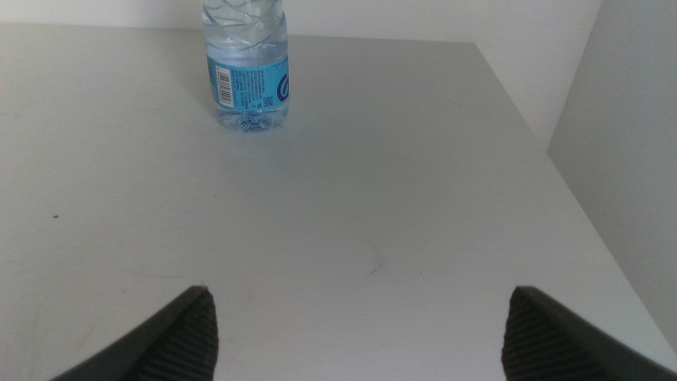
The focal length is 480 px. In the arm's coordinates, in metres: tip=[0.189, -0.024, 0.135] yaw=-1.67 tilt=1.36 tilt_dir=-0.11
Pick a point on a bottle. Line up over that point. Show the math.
Bottle: at (245, 22)
Going straight down, the gripper lands: below the image
Error right in the image ≈ -0.076 m
Error up in the image ≈ 0.294 m
Image right, in the arm's axes = (cos(yaw), sin(yaw)) = (cos(-1.67), sin(-1.67)) = (-0.099, -0.995)
Image up, in the arm's axes = (-sin(yaw), cos(yaw)) = (0.995, -0.099)
Move = error right × image right + error up × image up = -0.076 × (-0.099, -0.995) + 0.294 × (0.995, -0.099) = (0.300, 0.047) m
Target = tip + move = (0.189, -0.024) + (0.300, 0.047) = (0.489, 0.023) m
Distance to move = √(0.300² + 0.047²) = 0.304 m
Lined up already (within 0.02 m)? 0.304 ≥ 0.02, so no
